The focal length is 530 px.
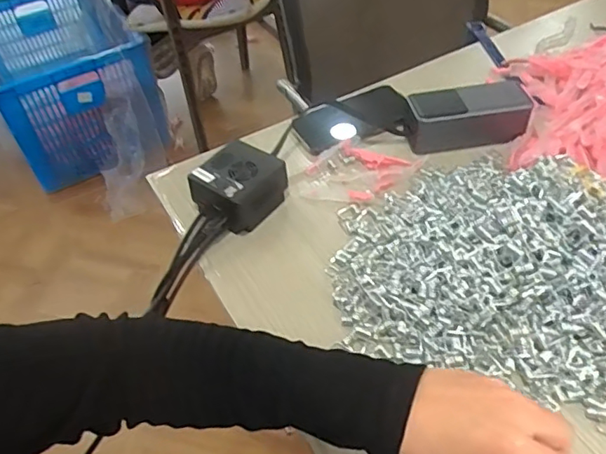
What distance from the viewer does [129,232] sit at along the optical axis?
5.096ft

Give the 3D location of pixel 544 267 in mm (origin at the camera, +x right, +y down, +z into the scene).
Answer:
(200, 33, 447)

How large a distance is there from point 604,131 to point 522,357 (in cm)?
28.8

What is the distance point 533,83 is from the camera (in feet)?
2.142

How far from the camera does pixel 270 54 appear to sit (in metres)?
2.037

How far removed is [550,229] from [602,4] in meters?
0.494

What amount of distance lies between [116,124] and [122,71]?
17.9 cm

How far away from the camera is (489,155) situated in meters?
0.591

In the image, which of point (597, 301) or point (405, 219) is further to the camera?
point (405, 219)

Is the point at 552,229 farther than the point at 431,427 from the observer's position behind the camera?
Yes

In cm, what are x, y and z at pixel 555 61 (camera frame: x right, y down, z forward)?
(31.4, -20.6, 67.3)

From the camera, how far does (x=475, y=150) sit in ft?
1.965

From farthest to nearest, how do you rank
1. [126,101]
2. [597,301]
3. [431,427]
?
1. [126,101]
2. [597,301]
3. [431,427]

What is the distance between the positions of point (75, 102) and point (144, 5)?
0.335 meters

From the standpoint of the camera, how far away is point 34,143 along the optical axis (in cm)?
155.4

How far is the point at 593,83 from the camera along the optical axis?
63.7cm

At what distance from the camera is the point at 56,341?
34.8cm

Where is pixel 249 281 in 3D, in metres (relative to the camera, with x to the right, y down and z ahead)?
(-0.051, 0.052, 0.500)

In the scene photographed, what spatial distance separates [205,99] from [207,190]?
1.376 m

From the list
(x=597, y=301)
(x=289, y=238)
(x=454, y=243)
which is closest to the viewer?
(x=597, y=301)

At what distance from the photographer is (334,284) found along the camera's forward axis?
1.590 ft

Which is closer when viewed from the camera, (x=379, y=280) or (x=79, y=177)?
(x=379, y=280)

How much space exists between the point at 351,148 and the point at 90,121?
1196 mm
